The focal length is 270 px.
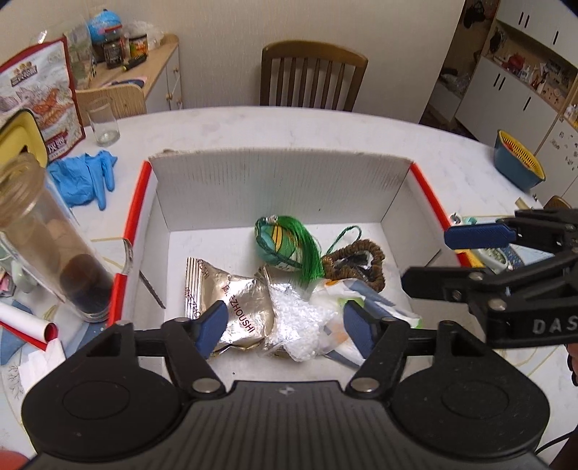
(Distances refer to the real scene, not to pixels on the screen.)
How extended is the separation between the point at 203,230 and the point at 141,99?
14.57 inches

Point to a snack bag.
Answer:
(40, 98)

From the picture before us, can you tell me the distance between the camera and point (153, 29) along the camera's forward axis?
64.2cm

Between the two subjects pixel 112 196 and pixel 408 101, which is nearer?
pixel 112 196

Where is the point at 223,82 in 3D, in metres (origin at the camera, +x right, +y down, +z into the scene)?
(-0.265, -0.676, 0.994)

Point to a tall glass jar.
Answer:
(47, 246)

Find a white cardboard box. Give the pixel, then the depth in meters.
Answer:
(282, 181), 0.273 meters

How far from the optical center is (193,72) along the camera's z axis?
0.919 meters

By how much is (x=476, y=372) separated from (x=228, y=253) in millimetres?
270

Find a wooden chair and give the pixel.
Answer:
(313,76)

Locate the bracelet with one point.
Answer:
(358,260)

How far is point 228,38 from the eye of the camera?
83.2 cm

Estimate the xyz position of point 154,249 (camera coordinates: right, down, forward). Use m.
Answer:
(-0.123, 0.008, 0.234)

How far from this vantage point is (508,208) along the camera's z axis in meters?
0.447

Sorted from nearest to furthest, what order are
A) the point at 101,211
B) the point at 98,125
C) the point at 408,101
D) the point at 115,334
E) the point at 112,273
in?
the point at 115,334, the point at 112,273, the point at 101,211, the point at 98,125, the point at 408,101

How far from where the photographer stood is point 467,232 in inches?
6.10

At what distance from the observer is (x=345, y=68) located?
985 mm

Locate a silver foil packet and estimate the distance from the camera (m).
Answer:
[235,300], 0.220 m

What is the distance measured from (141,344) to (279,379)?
174mm

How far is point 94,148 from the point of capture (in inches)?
15.15

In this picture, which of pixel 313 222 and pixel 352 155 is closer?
pixel 352 155

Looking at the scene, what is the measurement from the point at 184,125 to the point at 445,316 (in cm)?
49.7

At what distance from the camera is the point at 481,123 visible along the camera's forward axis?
186.4 cm
